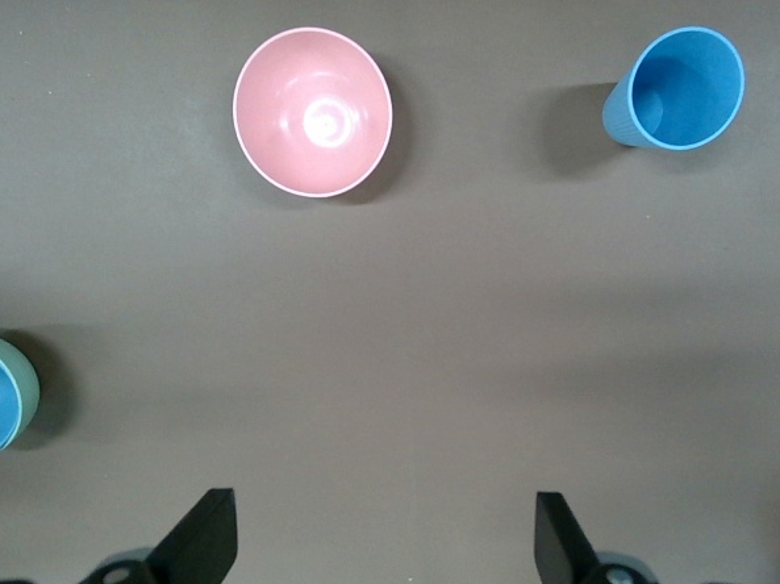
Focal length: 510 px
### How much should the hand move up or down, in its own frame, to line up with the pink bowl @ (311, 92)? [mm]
Up by 228 millimetres

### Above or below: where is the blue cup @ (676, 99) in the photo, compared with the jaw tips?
Above

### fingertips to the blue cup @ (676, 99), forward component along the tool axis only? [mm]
Approximately 301 millimetres

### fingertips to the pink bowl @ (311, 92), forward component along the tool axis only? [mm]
Approximately 325 millimetres

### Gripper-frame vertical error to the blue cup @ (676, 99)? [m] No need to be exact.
Up by 0.22 metres

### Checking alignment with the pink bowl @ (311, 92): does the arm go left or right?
Left

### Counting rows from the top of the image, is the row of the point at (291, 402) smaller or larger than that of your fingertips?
Smaller

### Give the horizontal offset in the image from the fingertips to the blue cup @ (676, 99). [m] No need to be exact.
Right by 0.23 metres

